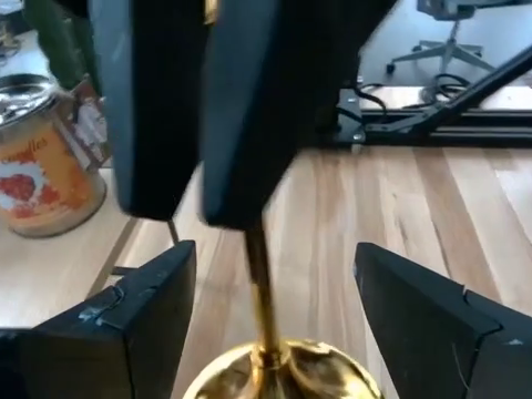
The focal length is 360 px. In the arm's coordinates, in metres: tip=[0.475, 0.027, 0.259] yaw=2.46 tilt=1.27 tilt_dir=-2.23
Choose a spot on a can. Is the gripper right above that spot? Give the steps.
Can: at (21, 155)
Where the gripper would land: below the picture
Gap right in the picture ~ -0.148 m
Gap up in the picture ~ 0.112 m
Picture right, in the arm's axes = (cos(yaw), sin(yaw)) = (cos(2.46), sin(2.46)) = (-0.777, 0.630)
Picture up, in the arm's axes = (-sin(yaw), cos(yaw)) = (-0.630, -0.777)
Move = gap right * picture right + gap up * picture up = -0.148 * (-0.777, 0.630) + 0.112 * (-0.630, -0.777) = (0.044, -0.180) m
Target = tip + move = (0.475, 0.027) + (0.044, -0.180) = (0.519, -0.153) m
Length of the move = sqrt(0.044**2 + (-0.180)**2) = 0.185 m
Lined up (within 0.02 m)? 0.185 >= 0.02, so no
